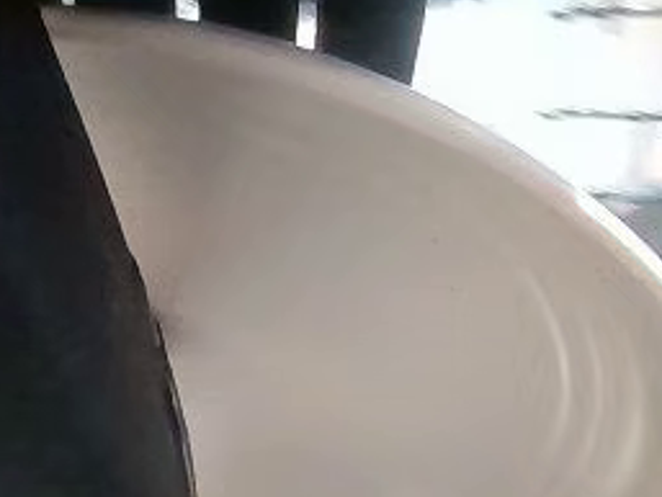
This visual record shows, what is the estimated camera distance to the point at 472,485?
0.537 feet

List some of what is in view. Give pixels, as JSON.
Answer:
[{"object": "plate", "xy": [441, 346]}]

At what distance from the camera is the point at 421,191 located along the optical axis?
0.103 metres

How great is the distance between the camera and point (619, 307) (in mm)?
118

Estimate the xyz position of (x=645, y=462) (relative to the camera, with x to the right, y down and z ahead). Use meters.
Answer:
(0.052, 0.036, 0.143)

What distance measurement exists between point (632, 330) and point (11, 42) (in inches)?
3.75

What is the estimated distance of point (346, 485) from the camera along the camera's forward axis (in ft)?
0.549

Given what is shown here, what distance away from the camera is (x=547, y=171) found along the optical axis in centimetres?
10.2

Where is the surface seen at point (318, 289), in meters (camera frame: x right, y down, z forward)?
(-0.002, 0.007, 0.125)

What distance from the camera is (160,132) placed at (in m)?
0.092

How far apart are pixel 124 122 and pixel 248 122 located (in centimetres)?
1.5

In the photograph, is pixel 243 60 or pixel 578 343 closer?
pixel 243 60

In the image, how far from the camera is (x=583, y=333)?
0.410 feet

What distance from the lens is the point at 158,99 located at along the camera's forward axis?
0.287 ft

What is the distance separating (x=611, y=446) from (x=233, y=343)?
67mm

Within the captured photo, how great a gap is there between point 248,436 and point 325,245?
56 millimetres

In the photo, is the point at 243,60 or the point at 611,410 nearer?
the point at 243,60
